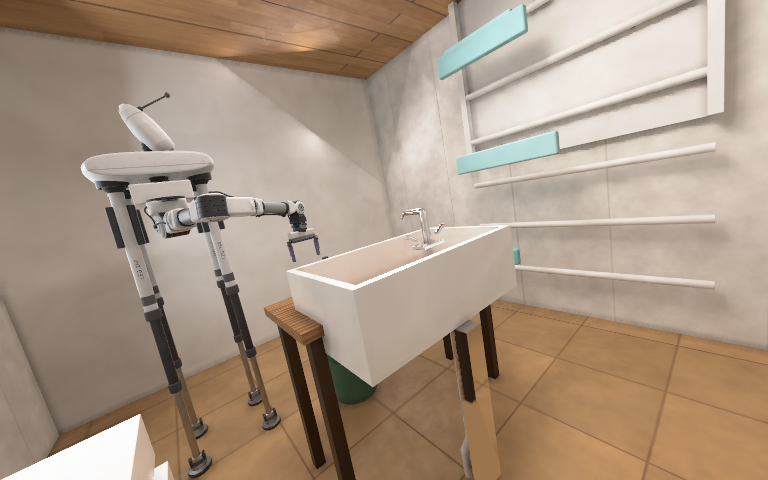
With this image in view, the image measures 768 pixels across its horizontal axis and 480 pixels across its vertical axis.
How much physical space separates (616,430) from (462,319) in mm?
890

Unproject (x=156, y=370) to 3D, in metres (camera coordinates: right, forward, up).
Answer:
(-1.684, 2.031, -0.966)

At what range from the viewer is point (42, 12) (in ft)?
5.059

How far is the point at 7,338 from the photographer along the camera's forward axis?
5.054 feet

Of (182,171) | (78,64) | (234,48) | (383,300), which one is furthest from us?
(234,48)

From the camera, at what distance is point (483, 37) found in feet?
5.576

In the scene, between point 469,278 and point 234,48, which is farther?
point 234,48

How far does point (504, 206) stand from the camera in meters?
2.261

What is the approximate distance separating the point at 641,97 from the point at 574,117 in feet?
1.022

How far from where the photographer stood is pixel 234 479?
1217 mm

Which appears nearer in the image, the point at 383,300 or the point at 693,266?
the point at 383,300

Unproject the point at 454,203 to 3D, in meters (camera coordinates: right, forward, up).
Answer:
(0.677, 2.633, 0.350)

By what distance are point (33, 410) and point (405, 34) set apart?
3.639 m

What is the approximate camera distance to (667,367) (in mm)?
1394

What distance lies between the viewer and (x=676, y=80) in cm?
134.1

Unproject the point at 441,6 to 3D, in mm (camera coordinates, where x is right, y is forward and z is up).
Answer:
(444, 2119, 1804)

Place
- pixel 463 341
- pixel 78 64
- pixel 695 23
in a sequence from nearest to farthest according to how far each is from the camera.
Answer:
pixel 463 341, pixel 695 23, pixel 78 64

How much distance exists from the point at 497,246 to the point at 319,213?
211.3cm

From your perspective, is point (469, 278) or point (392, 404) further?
point (392, 404)

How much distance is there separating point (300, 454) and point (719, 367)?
6.762 ft

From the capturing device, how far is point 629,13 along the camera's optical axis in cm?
144.7

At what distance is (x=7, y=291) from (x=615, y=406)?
129.86 inches

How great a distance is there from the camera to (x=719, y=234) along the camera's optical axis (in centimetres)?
141.8
